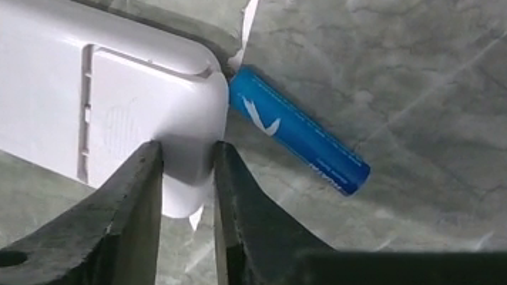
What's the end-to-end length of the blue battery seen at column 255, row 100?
About 42 mm.
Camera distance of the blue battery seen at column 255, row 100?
About 145 mm.
